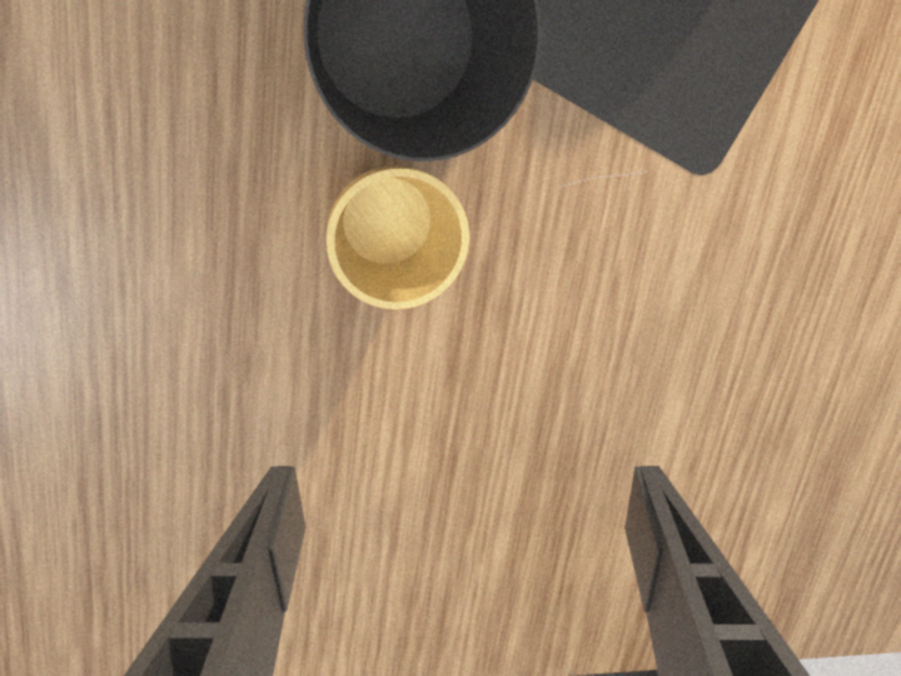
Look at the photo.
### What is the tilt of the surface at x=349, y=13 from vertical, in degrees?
Around 90°

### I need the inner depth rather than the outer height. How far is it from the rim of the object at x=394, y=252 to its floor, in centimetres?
Around 2.9 centimeters

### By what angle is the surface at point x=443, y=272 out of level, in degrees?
Around 83°

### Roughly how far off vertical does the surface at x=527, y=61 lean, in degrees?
Around 4°

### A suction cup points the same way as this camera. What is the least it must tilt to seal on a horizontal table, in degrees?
Around 26°

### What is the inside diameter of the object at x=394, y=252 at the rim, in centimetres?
Around 4.5 centimeters

